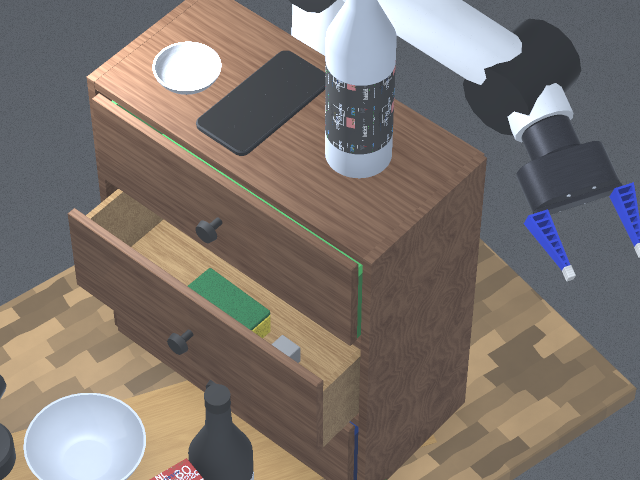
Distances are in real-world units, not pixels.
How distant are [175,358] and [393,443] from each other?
31.7cm

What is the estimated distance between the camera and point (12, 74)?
160.65 inches

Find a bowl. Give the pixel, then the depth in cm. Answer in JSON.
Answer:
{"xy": [186, 67], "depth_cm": 257.0}

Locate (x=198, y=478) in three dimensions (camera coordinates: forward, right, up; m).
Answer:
(2.535, -0.140, -0.276)

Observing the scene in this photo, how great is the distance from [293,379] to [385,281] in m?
0.17

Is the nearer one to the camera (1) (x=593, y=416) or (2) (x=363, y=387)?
(2) (x=363, y=387)

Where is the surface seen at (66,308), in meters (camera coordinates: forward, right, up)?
(2.947, -0.341, -0.092)

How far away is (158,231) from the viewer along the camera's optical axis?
281.3cm

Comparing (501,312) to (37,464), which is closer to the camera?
(37,464)

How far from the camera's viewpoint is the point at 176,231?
2813 mm

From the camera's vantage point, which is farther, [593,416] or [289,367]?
[593,416]

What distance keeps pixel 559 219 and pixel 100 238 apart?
1402 millimetres

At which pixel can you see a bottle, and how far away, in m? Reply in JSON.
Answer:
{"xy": [221, 441], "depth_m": 2.527}

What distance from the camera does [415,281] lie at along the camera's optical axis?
8.228 ft

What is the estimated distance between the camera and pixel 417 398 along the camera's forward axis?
2.71 metres

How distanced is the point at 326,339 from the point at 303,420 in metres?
0.17

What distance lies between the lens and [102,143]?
102.90 inches

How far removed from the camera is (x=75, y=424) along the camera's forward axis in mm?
2810

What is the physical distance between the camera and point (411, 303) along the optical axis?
8.309ft
